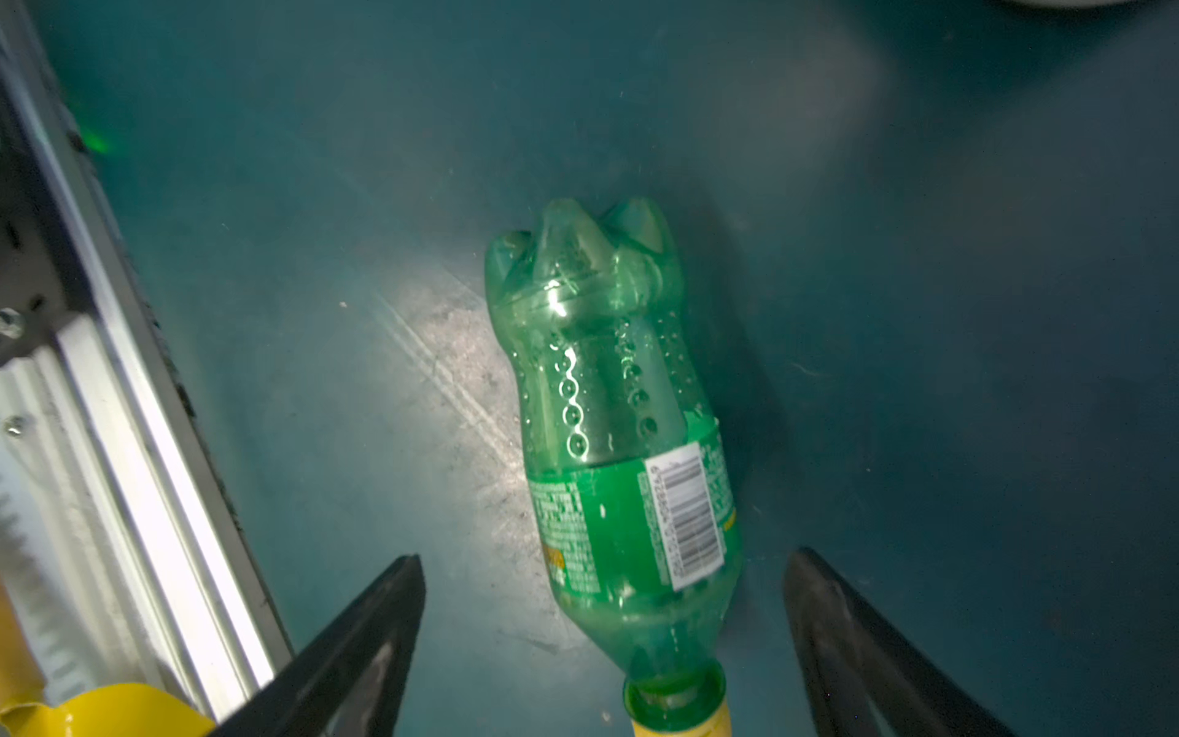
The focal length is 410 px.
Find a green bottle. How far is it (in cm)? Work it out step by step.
Pixel: (624, 456)
Opposite edges: (531, 492), (721, 450)
Apparent size = sqrt((721 - 531)^2 + (492 - 450)^2) = 195 px
Real size: about 5.4 cm
Depth = focal length * real size / apparent size = 410 * 5.4 / 195 = 11.4 cm
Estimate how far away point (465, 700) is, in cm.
17.6
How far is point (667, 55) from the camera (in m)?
0.16
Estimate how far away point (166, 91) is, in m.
0.20
